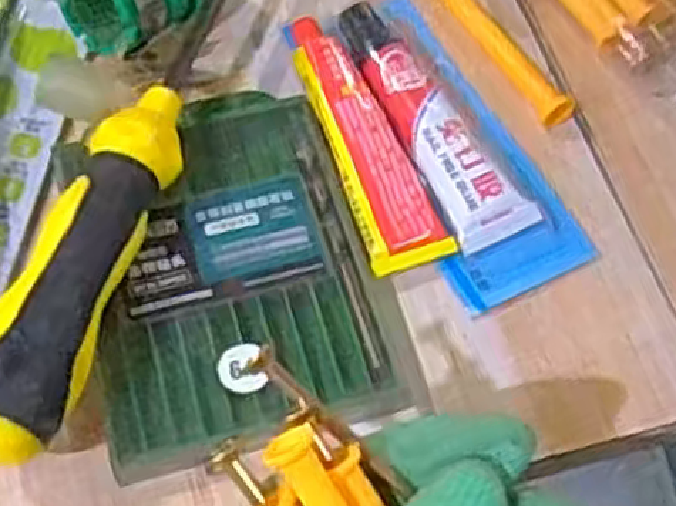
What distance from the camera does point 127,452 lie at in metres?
0.282

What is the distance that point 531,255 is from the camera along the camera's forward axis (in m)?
0.324

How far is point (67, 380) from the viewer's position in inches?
10.63

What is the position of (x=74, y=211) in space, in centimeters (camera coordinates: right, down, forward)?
(-7.4, -1.2, 28.9)

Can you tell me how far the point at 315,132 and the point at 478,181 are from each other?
0.056 meters

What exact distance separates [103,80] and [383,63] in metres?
0.094

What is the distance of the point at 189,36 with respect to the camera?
1.158 ft

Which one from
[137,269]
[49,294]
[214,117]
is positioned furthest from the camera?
[214,117]

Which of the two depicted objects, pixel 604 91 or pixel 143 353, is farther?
pixel 604 91

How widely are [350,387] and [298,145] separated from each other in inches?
3.42

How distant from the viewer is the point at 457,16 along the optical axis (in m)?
0.373

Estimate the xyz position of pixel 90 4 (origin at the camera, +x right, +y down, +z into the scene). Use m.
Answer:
(-0.080, -0.081, 0.335)

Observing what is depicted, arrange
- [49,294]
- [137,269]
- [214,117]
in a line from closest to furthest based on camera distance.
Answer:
[49,294] < [137,269] < [214,117]

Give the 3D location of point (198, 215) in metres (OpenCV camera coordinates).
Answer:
(-0.043, -0.012, 0.318)

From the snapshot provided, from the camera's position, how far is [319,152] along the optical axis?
0.334 m

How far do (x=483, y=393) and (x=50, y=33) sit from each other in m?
0.195

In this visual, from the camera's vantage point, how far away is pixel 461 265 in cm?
32.2

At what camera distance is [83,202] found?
0.291m

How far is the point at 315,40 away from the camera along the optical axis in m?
0.349

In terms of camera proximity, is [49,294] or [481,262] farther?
[481,262]

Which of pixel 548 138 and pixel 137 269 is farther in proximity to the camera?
pixel 548 138

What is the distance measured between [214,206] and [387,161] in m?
0.057

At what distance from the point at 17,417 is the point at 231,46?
0.536ft
